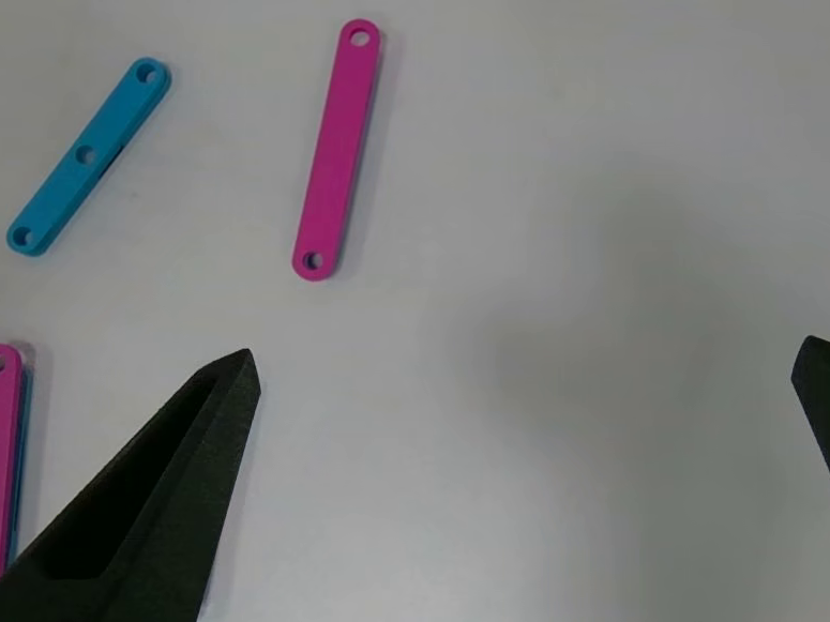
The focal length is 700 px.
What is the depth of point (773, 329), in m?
0.323
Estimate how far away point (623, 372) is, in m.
0.324
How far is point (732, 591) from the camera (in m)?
0.310
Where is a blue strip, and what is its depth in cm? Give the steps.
Location: (137, 94)
Endpoints: (18, 251), (161, 62)
Apparent span = sqrt((161 - 18)**2 + (251 - 62)**2) = 237 px
Physical span ~ 11.8 cm
Distance from the camera = focal length * physical span / apparent span = 700 * 11.8 / 237 = 34.9 cm
